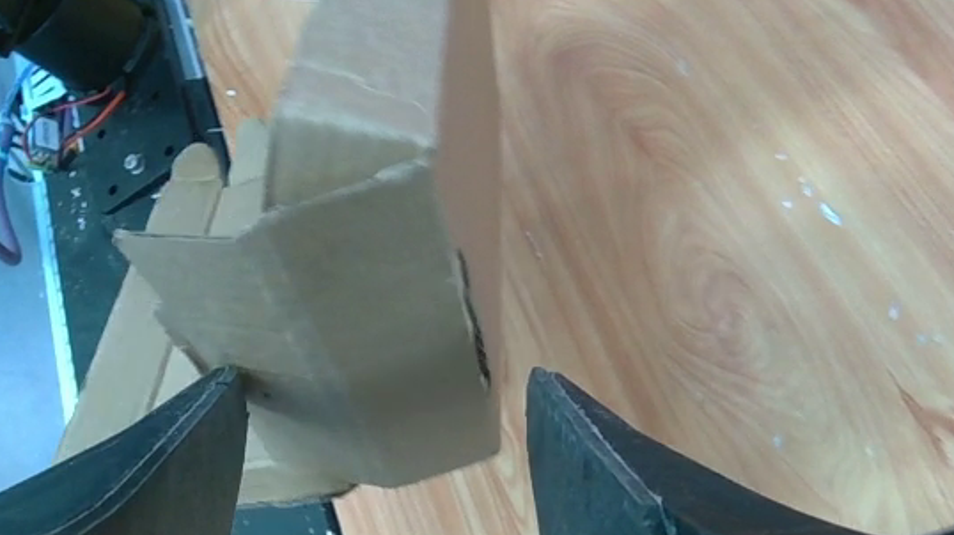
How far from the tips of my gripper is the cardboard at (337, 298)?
Approximately 30 mm.
